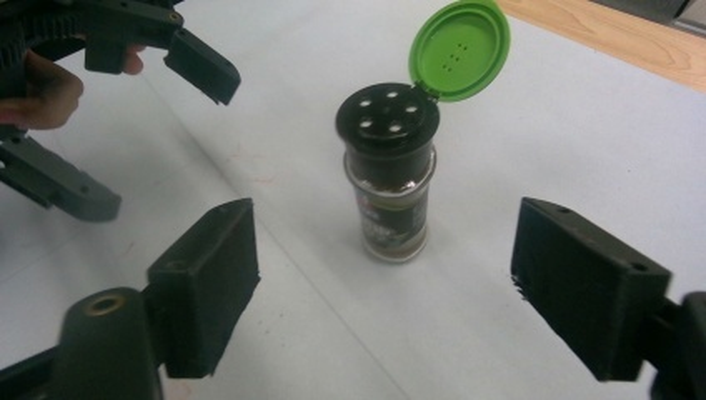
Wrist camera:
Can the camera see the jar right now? yes
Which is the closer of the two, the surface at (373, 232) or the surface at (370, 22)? the surface at (373, 232)
